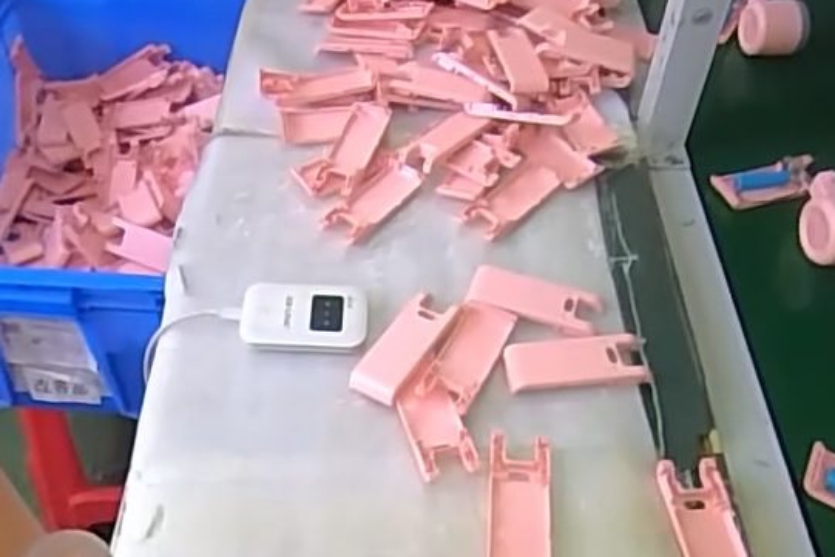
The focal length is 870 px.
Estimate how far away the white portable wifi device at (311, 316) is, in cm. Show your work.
Edge pixels: (239, 314), (367, 320)
Actual span: about 10.0 cm
Span in the image = sqrt((367 - 239)^2 + (320 - 314)^2) = 128 px
Depth = focal length * actual span / span in the image = 870 * 10.0 / 128 = 68.0 cm
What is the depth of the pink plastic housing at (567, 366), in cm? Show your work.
Edge pixels: (506, 377), (647, 367)
Actual span: about 10.4 cm
Span in the image = sqrt((647 - 506)^2 + (377 - 367)^2) = 141 px
Depth = focal length * actual span / span in the image = 870 * 10.4 / 141 = 64.2 cm
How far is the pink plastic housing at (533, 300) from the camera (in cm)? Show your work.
Edge pixels: (475, 271), (601, 310)
Actual span: about 10.3 cm
Span in the image = sqrt((601 - 475)^2 + (310 - 271)^2) = 132 px
Depth = focal length * actual span / span in the image = 870 * 10.3 / 132 = 67.9 cm
